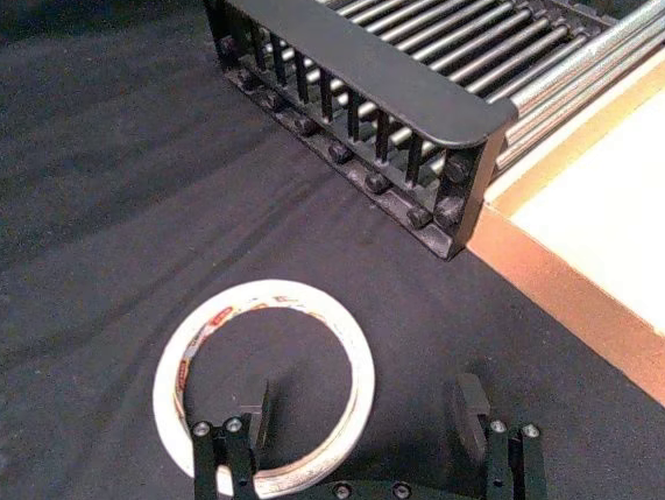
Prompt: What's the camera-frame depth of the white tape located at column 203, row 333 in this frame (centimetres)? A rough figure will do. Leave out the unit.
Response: 21

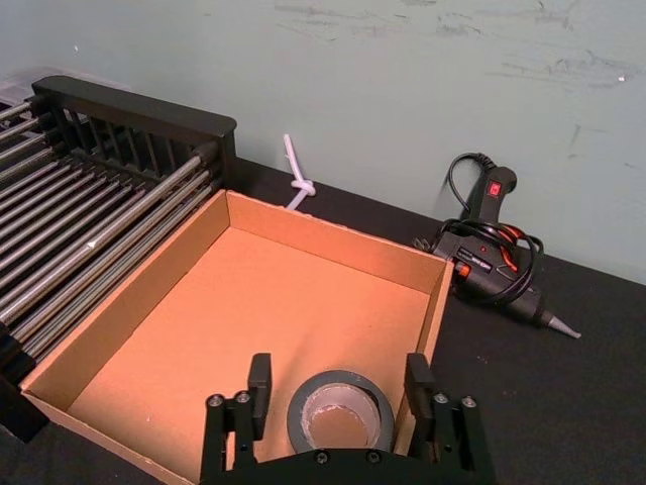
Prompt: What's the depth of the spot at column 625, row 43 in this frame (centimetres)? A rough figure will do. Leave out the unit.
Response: 26

